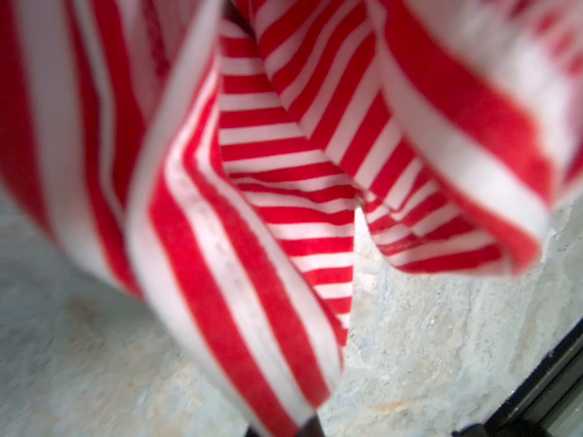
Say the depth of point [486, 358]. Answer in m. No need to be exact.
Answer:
Roughly 0.18 m.
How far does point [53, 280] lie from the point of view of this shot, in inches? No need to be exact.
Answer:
It's 4 in away.
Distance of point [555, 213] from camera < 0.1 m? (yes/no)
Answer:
no
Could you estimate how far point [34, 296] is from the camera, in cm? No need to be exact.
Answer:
The depth is 9 cm.
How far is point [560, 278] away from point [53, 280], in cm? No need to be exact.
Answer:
I get 30 cm.
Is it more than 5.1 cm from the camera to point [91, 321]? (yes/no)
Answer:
yes
